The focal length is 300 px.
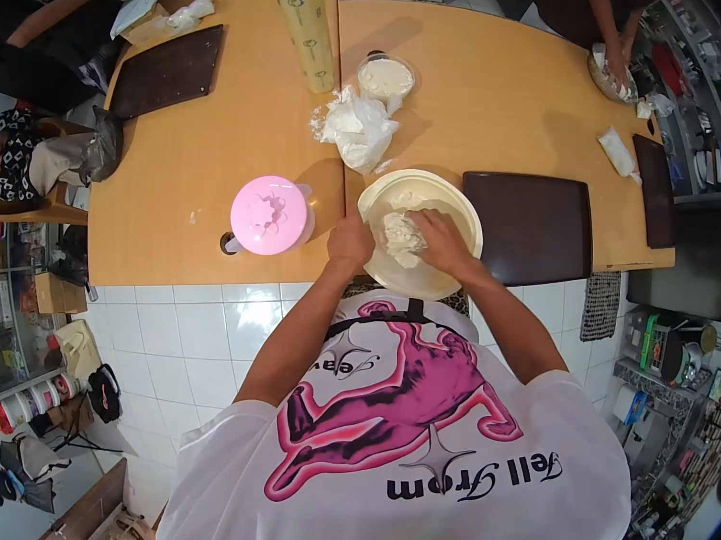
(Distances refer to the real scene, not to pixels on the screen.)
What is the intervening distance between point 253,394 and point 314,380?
92mm

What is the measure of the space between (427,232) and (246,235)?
285 mm

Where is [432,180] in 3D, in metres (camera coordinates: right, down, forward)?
(0.126, -0.155, 0.488)

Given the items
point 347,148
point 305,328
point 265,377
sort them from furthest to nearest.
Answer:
point 347,148 > point 305,328 > point 265,377

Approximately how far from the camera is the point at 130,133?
52.8cm

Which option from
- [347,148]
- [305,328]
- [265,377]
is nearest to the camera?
[265,377]

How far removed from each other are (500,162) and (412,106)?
22.8cm

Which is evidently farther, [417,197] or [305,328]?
[417,197]

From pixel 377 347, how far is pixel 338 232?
0.699 feet

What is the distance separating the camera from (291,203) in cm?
41.4

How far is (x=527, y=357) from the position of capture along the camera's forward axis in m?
0.329

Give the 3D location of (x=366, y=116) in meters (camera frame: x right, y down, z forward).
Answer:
(0.013, -0.252, 0.438)

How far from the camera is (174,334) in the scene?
1307mm

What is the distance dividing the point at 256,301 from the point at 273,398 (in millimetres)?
1096

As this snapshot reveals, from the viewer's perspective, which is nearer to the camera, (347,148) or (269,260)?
(347,148)

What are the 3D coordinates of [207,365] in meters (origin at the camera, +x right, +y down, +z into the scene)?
(-0.790, 0.497, 1.322)

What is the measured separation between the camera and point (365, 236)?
0.470 meters

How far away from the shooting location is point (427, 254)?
494mm

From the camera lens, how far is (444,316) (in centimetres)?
45.4

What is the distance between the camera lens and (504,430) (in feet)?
0.651

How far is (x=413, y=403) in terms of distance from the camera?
0.255 m

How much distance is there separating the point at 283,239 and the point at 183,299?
3.889 feet
